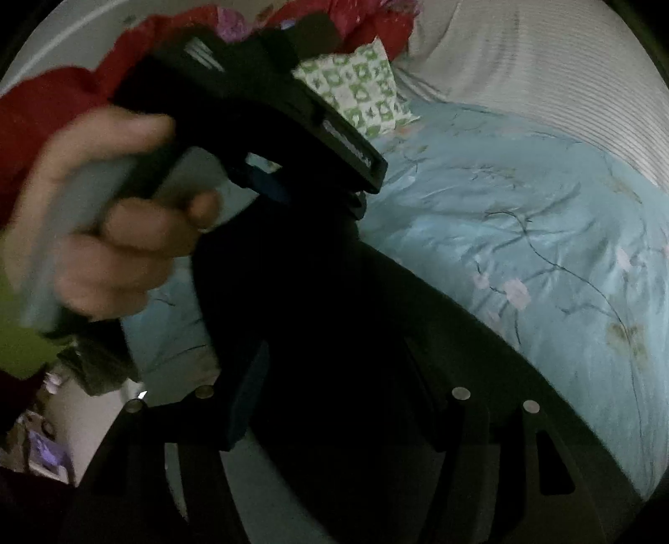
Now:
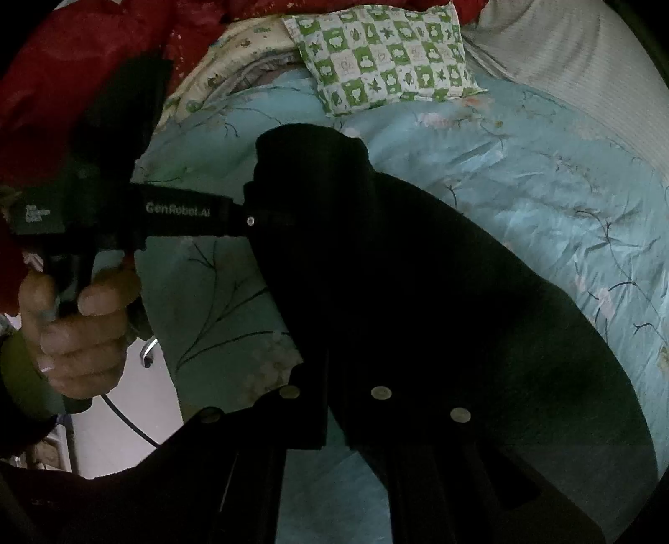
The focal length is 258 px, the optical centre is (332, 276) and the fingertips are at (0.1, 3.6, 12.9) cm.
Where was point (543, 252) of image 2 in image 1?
[438, 259]
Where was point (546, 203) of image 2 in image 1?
[450, 213]
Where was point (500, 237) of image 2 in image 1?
[392, 254]
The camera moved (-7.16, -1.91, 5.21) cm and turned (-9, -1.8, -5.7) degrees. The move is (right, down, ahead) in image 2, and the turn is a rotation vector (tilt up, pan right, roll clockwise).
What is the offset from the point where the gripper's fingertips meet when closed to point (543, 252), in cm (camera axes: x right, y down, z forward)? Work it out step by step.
Same point in image 1: (438, 259)
Lens distortion: too large to triangulate
Estimated depth ≈ 15.9 cm
Right of the camera ≈ 17.5 cm
Down from the camera ≈ -1.9 cm
From the fingertips = (right, down, depth) − fingertips = (17.5, -1.9, 15.9) − (0.1, 3.6, 12.9) = (17.4, -5.5, 3.0) cm
Would closing now pinch that exact spot? no
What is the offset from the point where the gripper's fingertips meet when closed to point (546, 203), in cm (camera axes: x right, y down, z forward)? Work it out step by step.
Same point in image 1: (450, 213)
Lens distortion: too large to triangulate
Estimated depth ≈ 18.6 cm
Right of the camera ≈ 21.8 cm
Down from the camera ≈ -7.4 cm
From the fingertips = (right, down, depth) − fingertips = (21.8, -7.4, 18.6) − (0.1, 3.6, 12.9) = (21.7, -11.0, 5.7) cm
Would closing now pinch that exact spot? no
